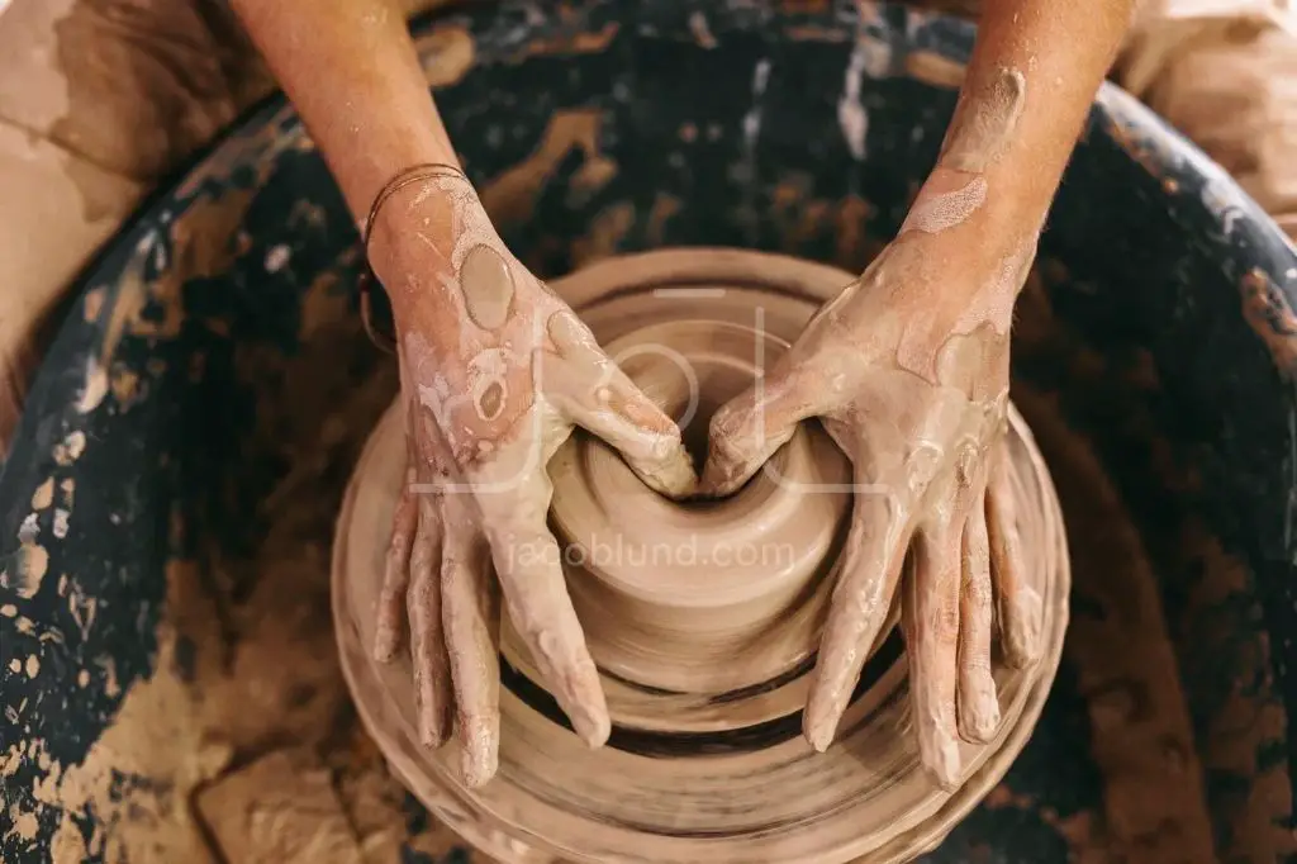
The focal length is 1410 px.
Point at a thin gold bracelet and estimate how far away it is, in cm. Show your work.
Pixel: (369, 235)
Edges: (366, 333), (416, 165)
Size in the image = sqrt((416 - 366)^2 + (333 - 165)^2) = 175 px
Physical size ≈ 5.5 cm
Distance from the camera = focal length * physical size / size in the image = 1410 * 5.5 / 175 = 44.3 cm
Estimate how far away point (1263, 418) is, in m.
0.478
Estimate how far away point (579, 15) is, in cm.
57.2
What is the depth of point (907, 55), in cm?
56.3
